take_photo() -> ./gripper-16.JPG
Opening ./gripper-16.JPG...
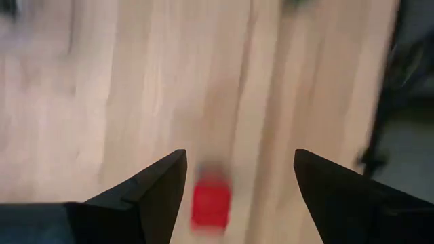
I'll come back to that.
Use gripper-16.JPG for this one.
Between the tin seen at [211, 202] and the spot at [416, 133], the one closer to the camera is the tin seen at [211, 202].
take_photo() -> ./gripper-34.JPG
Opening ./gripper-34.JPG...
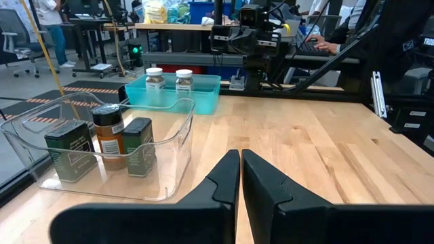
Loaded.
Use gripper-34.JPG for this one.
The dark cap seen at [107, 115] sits 0.345 m from the camera.
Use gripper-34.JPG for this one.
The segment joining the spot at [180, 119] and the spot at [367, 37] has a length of 0.600 m.
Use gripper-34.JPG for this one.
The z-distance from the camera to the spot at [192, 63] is 2.332 m.
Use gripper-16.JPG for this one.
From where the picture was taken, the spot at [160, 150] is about 0.336 m away.
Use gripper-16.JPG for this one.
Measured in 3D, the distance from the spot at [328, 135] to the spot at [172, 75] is 0.271 m.
